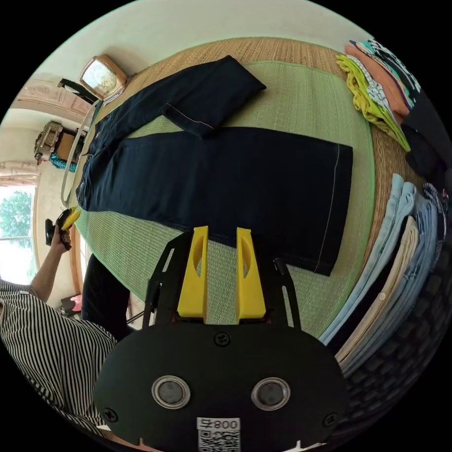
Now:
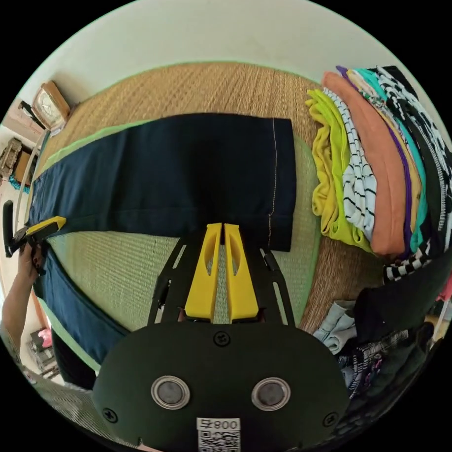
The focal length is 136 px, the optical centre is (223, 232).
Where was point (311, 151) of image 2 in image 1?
[346, 85]
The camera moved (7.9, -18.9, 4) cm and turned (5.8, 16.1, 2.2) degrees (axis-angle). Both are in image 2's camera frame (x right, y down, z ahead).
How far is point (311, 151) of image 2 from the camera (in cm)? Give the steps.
Same point in image 1: (346, 85)
Lens distortion: too large to triangulate
Estimated depth ≈ 15.5 cm
